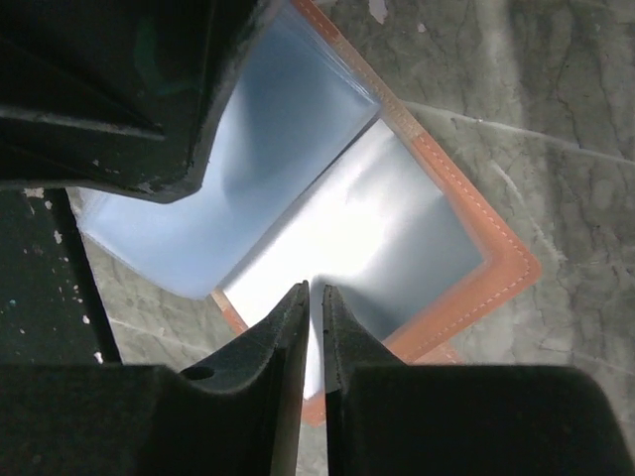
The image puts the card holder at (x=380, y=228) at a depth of 15.1 centimetres.
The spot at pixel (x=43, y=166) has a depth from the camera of 8.3 centimetres.
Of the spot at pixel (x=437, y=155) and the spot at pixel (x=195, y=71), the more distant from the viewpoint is the spot at pixel (x=437, y=155).
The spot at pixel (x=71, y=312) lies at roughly 20.2 centimetres from the camera.
